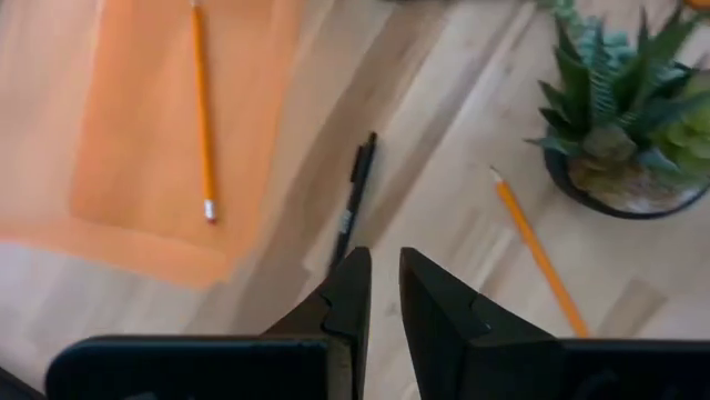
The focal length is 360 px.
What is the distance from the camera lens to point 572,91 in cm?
20.1

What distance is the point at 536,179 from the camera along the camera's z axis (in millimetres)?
287

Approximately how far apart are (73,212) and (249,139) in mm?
168

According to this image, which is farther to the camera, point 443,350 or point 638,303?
point 638,303

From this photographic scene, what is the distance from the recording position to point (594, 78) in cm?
18.9

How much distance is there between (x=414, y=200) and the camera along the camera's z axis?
11.65 inches

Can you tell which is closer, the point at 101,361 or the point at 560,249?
the point at 101,361

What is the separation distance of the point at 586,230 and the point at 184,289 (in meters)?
0.337

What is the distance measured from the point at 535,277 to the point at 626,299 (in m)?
0.072

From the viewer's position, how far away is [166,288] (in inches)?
12.20

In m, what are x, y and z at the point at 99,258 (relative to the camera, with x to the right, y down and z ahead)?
(-0.225, 0.048, 0.311)

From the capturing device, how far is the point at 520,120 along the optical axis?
0.286 meters

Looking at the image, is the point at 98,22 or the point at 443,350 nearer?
the point at 443,350

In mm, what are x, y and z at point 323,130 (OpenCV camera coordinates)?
(-28, -59, 296)

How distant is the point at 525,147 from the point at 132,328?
369 mm

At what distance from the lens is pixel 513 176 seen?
289mm

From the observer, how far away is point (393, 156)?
0.295m

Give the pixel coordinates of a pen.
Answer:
[355, 200]
